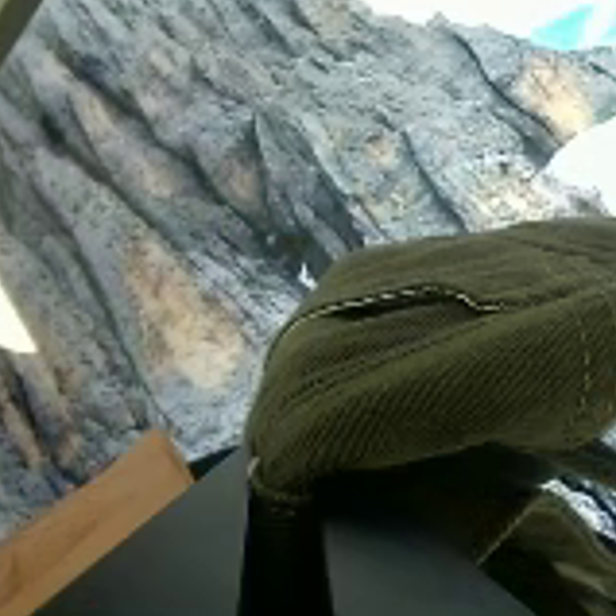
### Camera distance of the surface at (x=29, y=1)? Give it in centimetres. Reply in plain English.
The estimated depth of the surface at (x=29, y=1) from the camera is 86.8 cm.

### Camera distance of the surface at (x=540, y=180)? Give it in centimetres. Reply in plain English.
The estimated depth of the surface at (x=540, y=180) from the camera is 54.4 cm.

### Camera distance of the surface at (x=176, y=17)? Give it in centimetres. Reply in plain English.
The estimated depth of the surface at (x=176, y=17) from the camera is 74.2 cm.

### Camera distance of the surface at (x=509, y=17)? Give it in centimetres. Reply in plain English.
The estimated depth of the surface at (x=509, y=17) from the camera is 56.5 cm.

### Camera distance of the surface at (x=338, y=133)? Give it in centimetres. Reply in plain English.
The estimated depth of the surface at (x=338, y=133) from the camera is 63.4 cm.

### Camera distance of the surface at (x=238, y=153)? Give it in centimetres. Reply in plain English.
The estimated depth of the surface at (x=238, y=153) from the camera is 68.7 cm.

